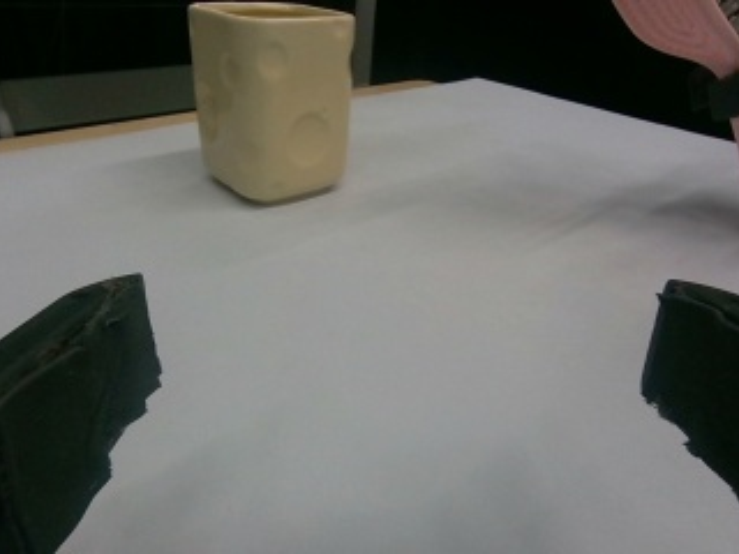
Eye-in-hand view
> Give me the range from the camera to the point at column 624, row 361. Roughly is fine.
22 cm
> What's the depth to the point at column 497, row 61? Roughly is fine.
134 cm
> How far does the point at column 386, row 165 lie from the point of view of this shot? Roughly is fine.
40 cm
> Can you tell how far the point at column 3, row 363 is from the camera? Roughly is fine.
6 cm
> Would you say the point at column 232, row 58 lies more than 20 cm from where the camera is? Reply YES or NO.
YES
